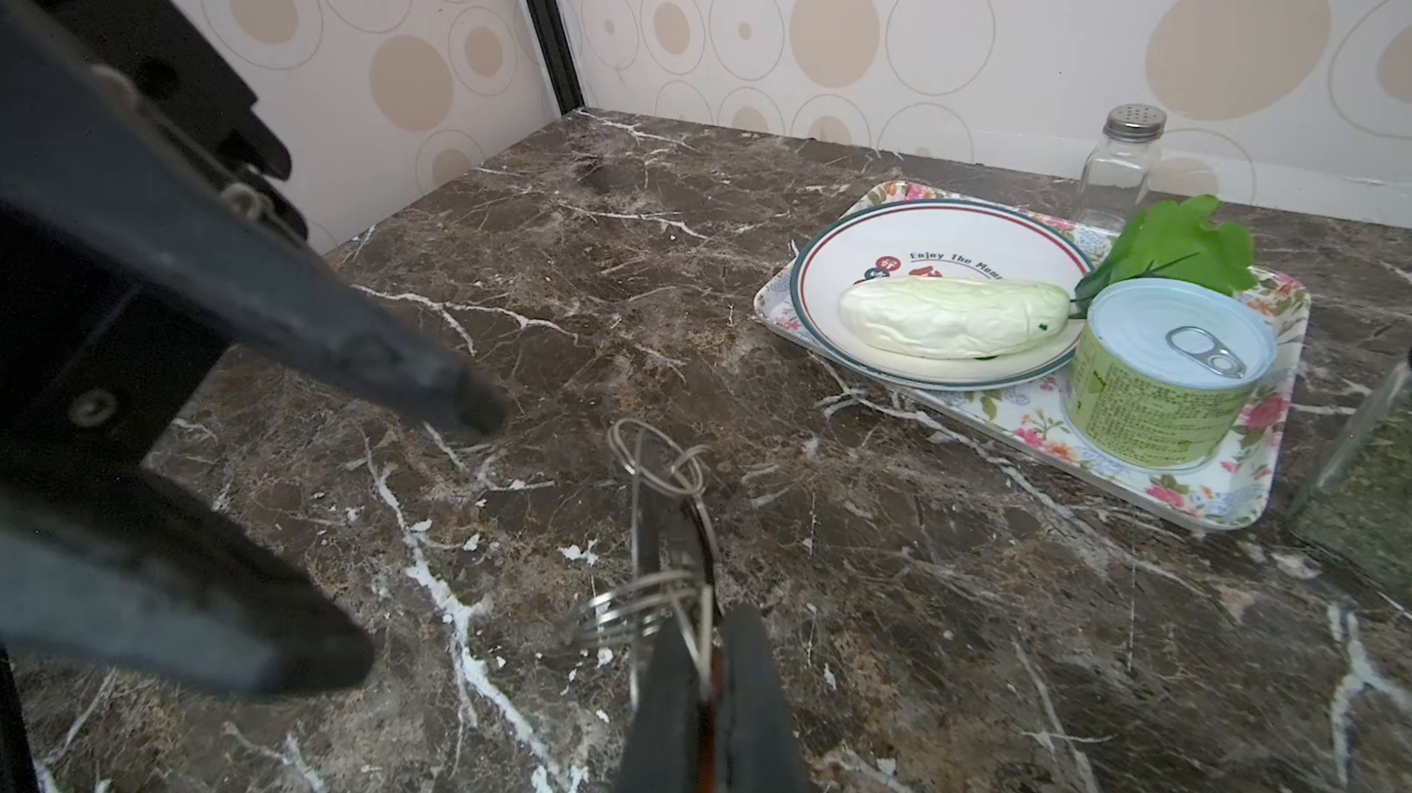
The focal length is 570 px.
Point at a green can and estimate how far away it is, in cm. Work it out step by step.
Location: (1175, 351)
Opposite edges: (1133, 464), (1199, 286)
Apparent size = √((1199 - 1133)² + (464 - 286)²) = 190 px
True size ≈ 9.2 cm
Depth = focal length × true size / apparent size = 570 × 9.2 / 190 = 27.6 cm
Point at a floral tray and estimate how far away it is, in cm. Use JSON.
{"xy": [1214, 498], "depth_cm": 27.8}
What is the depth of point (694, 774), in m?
0.065
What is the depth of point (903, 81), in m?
0.589
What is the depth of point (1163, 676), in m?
0.231
